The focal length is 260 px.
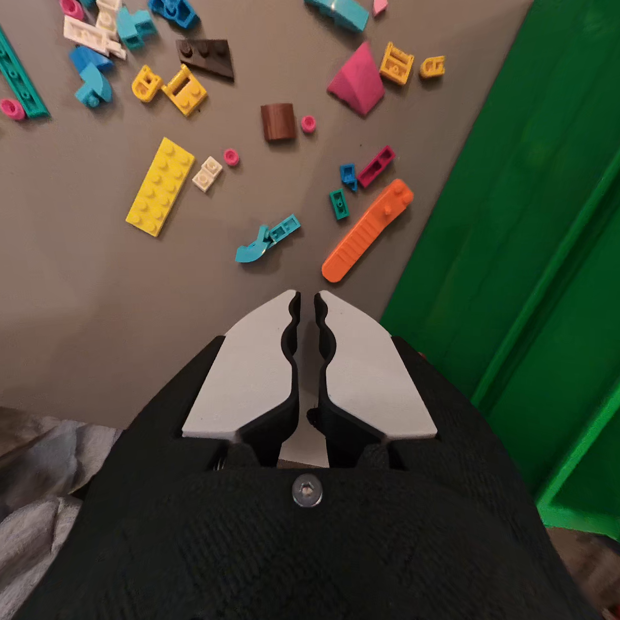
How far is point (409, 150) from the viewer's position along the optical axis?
0.160m

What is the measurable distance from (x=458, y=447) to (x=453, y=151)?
0.584 ft

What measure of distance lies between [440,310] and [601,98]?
0.089 m

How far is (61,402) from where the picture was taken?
6.41 inches

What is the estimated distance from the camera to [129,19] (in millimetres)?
115

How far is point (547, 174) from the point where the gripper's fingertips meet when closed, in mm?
110

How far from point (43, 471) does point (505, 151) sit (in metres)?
0.453

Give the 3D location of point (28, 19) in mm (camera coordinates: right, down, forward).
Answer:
(-124, -127, 114)

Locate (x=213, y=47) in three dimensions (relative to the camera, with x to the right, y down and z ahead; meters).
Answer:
(-0.047, -0.128, 0.127)

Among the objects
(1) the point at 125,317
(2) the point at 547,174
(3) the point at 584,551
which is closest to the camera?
(2) the point at 547,174

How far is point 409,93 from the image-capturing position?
0.495ft

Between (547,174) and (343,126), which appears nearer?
(547,174)

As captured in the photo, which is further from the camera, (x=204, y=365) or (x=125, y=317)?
(x=125, y=317)

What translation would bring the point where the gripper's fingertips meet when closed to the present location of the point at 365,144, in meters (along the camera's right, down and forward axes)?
(0.033, -0.090, 0.010)

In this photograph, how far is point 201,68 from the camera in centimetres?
12.9

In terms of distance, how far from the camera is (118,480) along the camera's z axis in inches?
2.15

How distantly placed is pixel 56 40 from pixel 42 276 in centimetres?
11.1

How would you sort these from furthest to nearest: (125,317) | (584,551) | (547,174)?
(584,551) > (125,317) > (547,174)

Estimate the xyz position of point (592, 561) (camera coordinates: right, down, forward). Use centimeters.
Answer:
(202.8, 180.3, 186.6)

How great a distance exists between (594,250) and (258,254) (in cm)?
13.5

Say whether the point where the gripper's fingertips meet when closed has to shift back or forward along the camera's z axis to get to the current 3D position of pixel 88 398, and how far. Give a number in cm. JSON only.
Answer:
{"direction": "forward", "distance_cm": 2.1}

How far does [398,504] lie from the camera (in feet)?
0.157

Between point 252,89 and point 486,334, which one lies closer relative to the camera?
point 486,334

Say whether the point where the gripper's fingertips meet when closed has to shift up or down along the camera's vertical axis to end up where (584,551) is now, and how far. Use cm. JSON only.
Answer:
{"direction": "down", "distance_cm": 167.9}

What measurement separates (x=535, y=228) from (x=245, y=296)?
144 mm

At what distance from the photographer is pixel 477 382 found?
9.4cm

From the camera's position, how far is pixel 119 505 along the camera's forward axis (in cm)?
5.1
